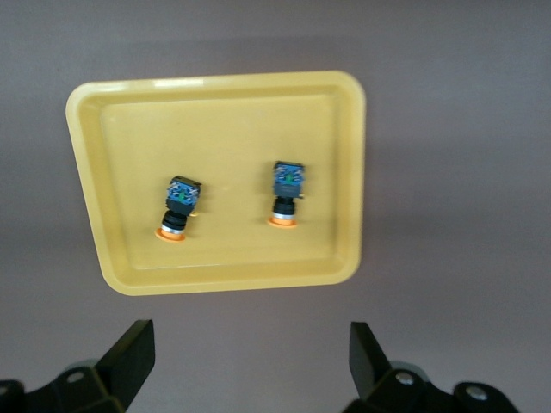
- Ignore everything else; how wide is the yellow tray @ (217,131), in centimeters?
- 33.5 cm
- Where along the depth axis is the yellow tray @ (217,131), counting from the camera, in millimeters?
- 407 mm
